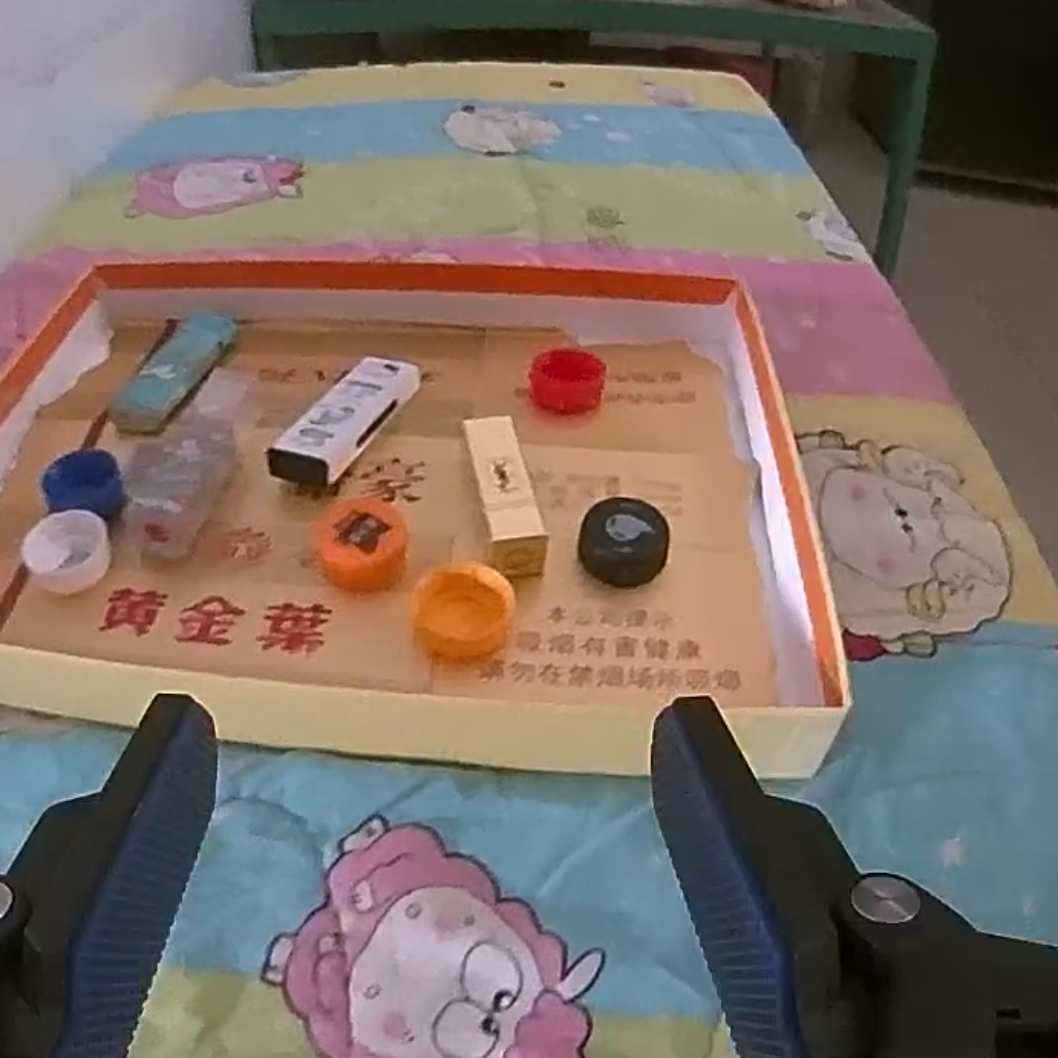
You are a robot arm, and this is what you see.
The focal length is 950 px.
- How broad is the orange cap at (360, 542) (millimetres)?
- 30 mm
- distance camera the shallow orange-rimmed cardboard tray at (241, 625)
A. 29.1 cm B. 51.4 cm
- A. 29.1 cm
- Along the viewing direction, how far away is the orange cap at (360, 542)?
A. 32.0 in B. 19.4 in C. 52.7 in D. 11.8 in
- D. 11.8 in
